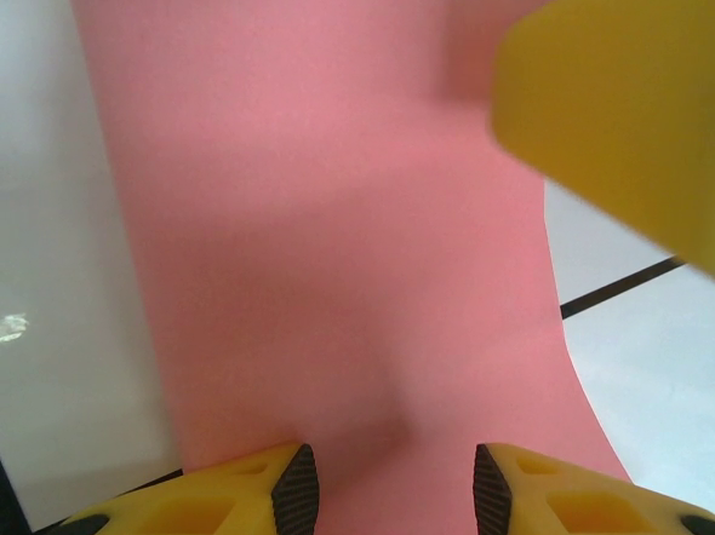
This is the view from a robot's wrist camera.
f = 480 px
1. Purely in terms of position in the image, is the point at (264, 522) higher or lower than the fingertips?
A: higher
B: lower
B
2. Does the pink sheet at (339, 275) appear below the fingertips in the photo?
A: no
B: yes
A
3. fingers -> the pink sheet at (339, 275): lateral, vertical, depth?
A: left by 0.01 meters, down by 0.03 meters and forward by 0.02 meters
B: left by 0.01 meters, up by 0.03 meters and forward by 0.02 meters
B
